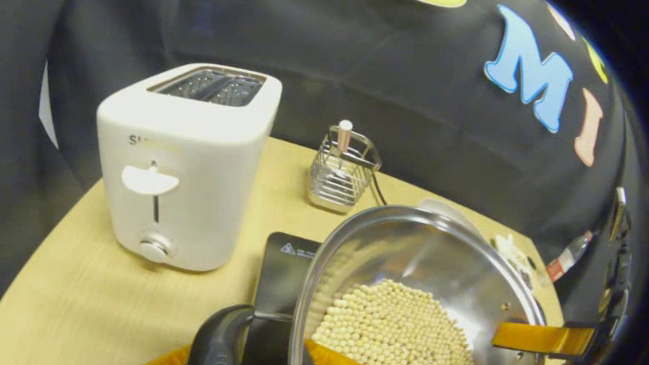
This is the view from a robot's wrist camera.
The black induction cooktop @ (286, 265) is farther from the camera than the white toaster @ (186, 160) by 6.8 cm.
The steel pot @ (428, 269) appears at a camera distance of 25.9 cm.
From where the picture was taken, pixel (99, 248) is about 19.7 cm away.
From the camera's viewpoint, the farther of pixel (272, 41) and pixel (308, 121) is pixel (308, 121).
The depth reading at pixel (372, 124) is 57.5 cm.
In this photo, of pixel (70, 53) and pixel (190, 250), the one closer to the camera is pixel (190, 250).
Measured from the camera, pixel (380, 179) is 58.1 cm away.
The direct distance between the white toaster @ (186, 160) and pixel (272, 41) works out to 41.7 cm.
